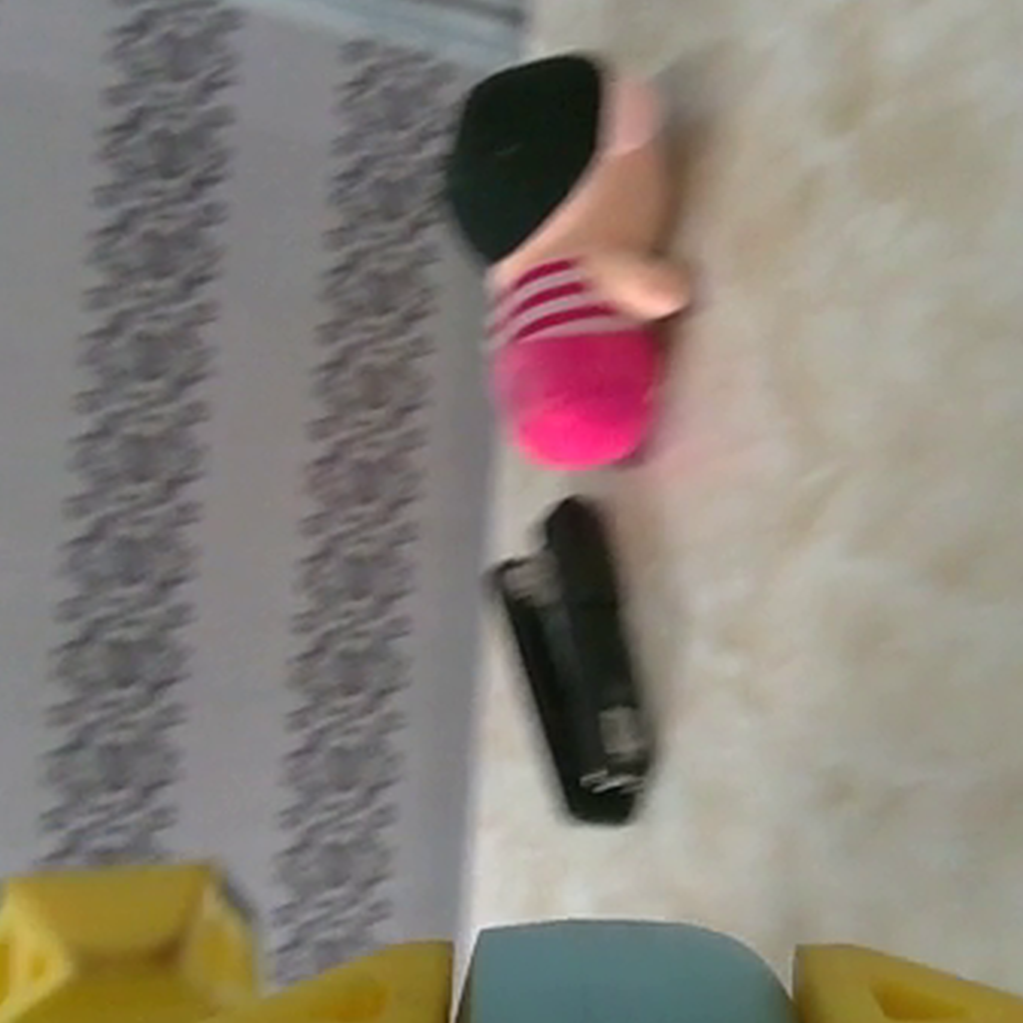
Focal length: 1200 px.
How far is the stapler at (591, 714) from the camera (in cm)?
56.9
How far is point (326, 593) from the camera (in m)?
0.742
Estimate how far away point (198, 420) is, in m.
0.711
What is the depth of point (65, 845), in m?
0.678
